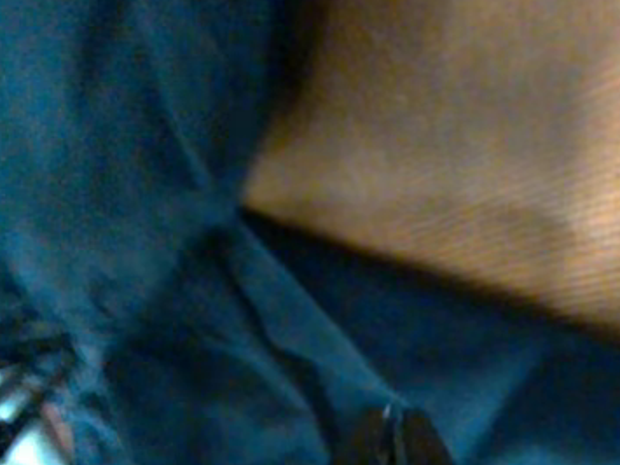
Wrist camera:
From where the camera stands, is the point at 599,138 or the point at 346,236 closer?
point at 599,138

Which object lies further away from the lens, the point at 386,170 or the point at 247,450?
point at 247,450

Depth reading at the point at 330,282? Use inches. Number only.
7.3

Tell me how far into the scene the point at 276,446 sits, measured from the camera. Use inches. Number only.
8.5

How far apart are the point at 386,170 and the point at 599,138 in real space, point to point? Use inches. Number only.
2.4

